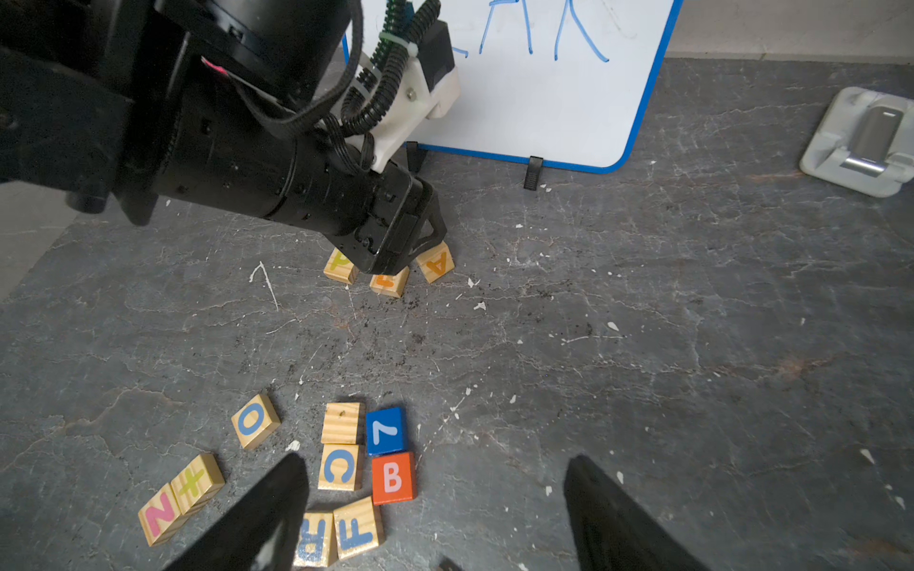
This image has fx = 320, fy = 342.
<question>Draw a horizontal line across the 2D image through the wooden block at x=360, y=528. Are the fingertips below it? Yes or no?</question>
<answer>no</answer>
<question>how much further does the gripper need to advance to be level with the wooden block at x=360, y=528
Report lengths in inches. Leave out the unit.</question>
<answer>3</answer>
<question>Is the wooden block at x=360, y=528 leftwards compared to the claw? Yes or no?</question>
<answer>yes</answer>
